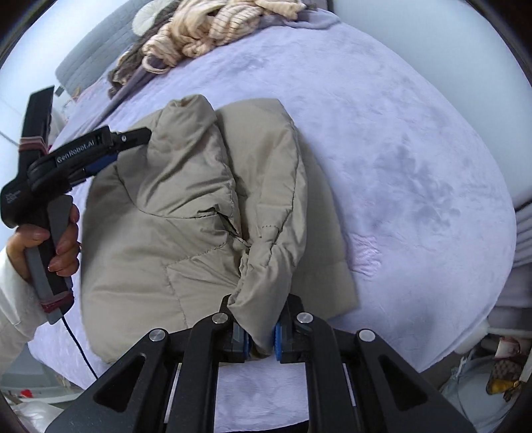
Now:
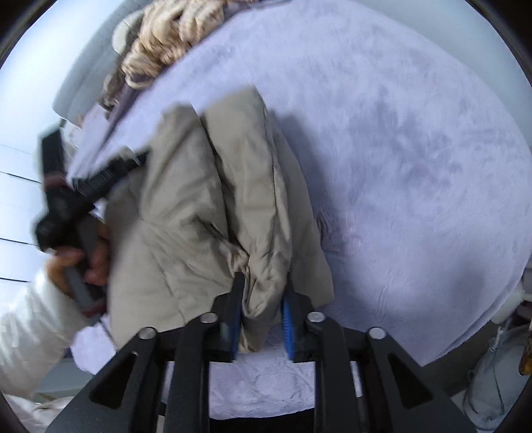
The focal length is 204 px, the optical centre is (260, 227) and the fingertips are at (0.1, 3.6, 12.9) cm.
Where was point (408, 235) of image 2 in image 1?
[417, 260]
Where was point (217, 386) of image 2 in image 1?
[224, 399]
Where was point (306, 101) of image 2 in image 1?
[339, 132]
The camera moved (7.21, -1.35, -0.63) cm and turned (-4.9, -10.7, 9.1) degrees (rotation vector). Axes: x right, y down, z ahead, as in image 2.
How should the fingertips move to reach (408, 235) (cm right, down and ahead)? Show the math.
In image 1: (417, 260)
Lens distortion: too large to triangulate
Estimated depth: about 14.6 cm
Right of the camera: about 13.0 cm
Down from the camera: about 0.7 cm
Offset = (right, down, depth) - fingertips = (13.0, 0.7, 14.6) - (0.1, 3.6, 12.9) = (12.9, -2.9, 1.7) cm
Is that point where the fingertips would close? no
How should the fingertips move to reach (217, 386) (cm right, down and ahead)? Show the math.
In image 1: (224, 399)
Lens distortion: too large to triangulate
Estimated depth: about 18.9 cm
Right of the camera: about -5.3 cm
Down from the camera: about 19.2 cm
Offset = (right, down, depth) - fingertips = (-5.3, 19.2, 18.9) - (0.1, 3.6, 12.9) = (-5.4, 15.6, 6.0) cm
Is that point where the fingertips would close? no
